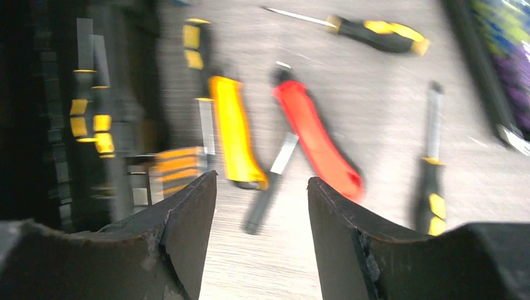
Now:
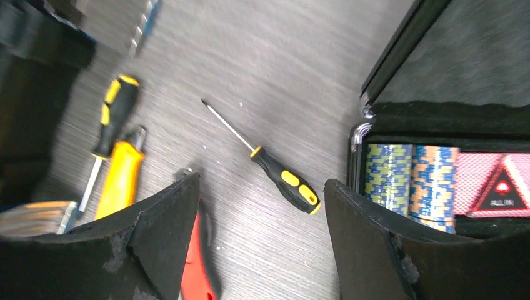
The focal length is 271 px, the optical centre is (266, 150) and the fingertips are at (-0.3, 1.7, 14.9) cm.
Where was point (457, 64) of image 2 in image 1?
out of view
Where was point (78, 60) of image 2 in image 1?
[152, 34]
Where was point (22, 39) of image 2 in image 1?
out of view
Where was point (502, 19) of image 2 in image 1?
out of view
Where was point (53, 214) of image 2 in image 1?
[187, 162]
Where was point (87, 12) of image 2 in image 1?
out of view
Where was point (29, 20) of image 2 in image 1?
out of view
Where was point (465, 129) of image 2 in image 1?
out of view
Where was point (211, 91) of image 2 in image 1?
out of view
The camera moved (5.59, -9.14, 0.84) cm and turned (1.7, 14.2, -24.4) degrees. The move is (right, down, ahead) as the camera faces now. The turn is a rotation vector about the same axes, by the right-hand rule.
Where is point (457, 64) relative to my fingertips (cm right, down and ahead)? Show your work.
Match in image 1: out of view, so can't triangulate
Depth by eye ≈ 18.5 cm
Right of the camera ≈ 13.2 cm
Down from the camera ≈ -6.0 cm
Offset = (right, down, depth) - fingertips = (13.2, -6.0, 18.5) - (-0.3, 1.7, 14.9) = (13.5, -7.7, 3.6) cm
Is that point where the fingertips would close? no
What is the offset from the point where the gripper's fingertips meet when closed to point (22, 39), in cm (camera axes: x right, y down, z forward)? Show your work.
Match in image 1: out of view, so can't triangulate
Depth by eye ≈ 16.9 cm
Right of the camera ≈ -15.4 cm
Down from the camera ≈ -7.0 cm
Offset = (right, down, depth) - fingertips = (-15.4, -7.0, 16.9) - (-0.3, 1.7, 14.9) = (-15.1, -8.7, 2.0) cm
Is that point where the fingertips would close? no
